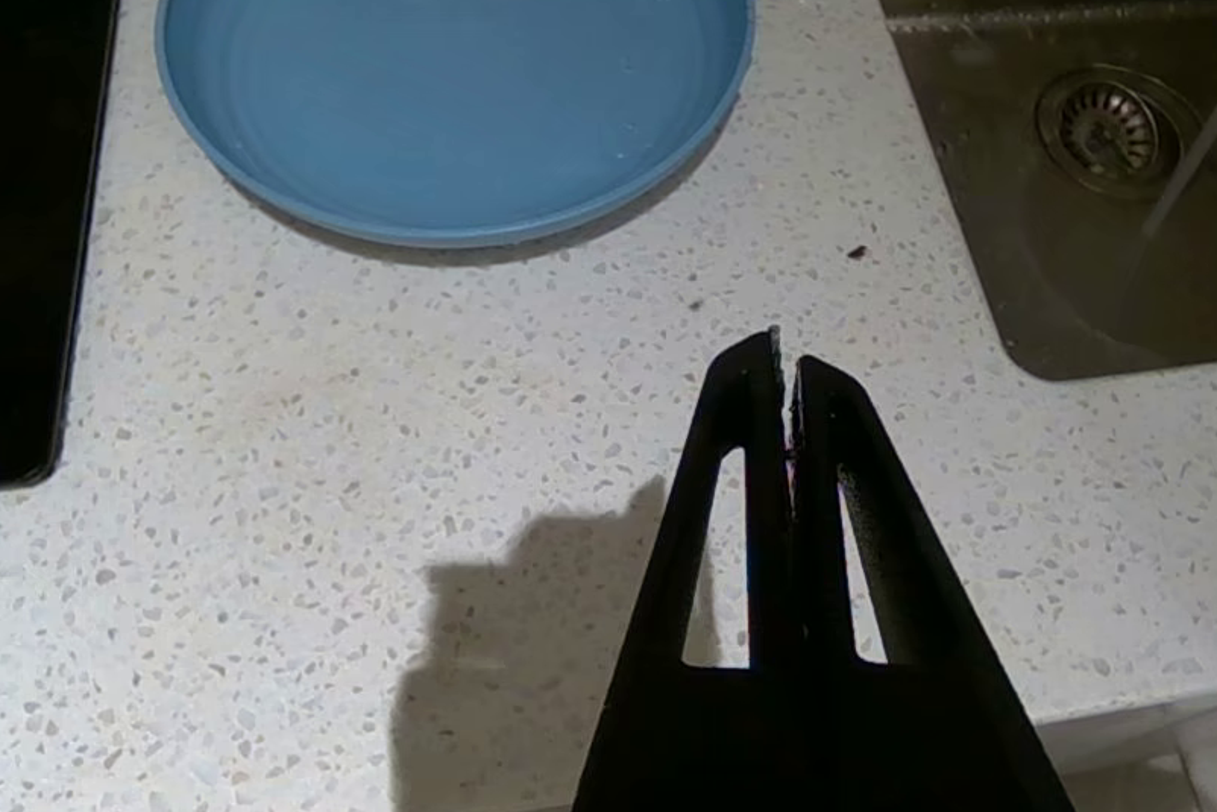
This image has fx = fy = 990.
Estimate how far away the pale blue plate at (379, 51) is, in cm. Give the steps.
True size ≈ 19.8 cm
Opposite edges: (157, 51), (750, 51)
Apparent size = 750 − 157 = 593 px
Depth = focal length × true size / apparent size = 990 × 19.8 / 593 = 33.1 cm
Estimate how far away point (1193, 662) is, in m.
0.281
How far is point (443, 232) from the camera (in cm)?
30.5
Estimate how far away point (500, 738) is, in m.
0.259
